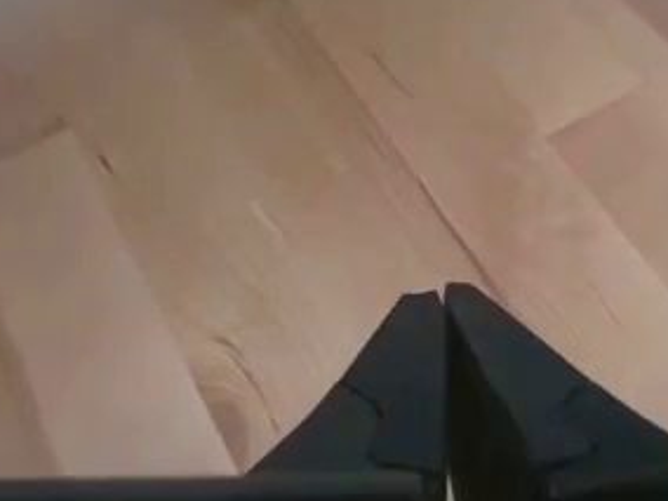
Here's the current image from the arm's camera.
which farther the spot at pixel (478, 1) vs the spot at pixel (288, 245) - The spot at pixel (478, 1).
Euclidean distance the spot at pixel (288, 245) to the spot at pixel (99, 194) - 0.065 meters.
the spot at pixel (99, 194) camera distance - 0.251 meters.
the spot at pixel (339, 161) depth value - 0.255 meters.
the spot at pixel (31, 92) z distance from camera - 0.268 meters.
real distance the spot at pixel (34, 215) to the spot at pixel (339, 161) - 0.100 meters.
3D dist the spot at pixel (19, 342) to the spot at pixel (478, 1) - 0.198 meters.
